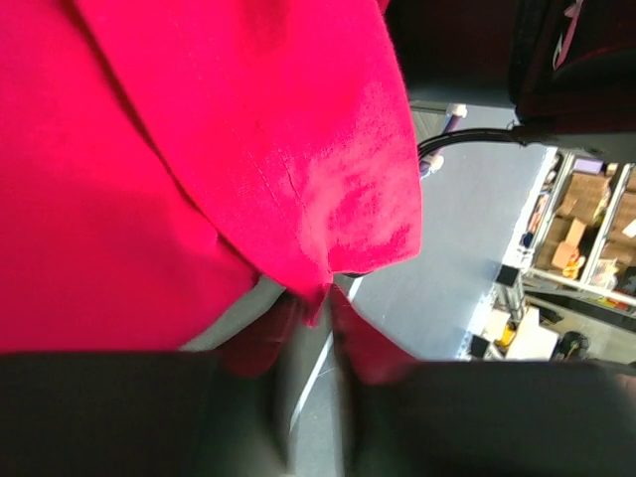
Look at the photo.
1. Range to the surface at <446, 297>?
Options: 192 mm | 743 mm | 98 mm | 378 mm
378 mm
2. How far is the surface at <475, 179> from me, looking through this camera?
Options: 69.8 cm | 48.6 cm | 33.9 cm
33.9 cm
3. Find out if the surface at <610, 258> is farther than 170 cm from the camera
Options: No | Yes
Yes
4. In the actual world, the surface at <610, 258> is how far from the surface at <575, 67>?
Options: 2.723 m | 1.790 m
2.723 m
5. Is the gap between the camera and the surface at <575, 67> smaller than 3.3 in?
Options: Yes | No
No
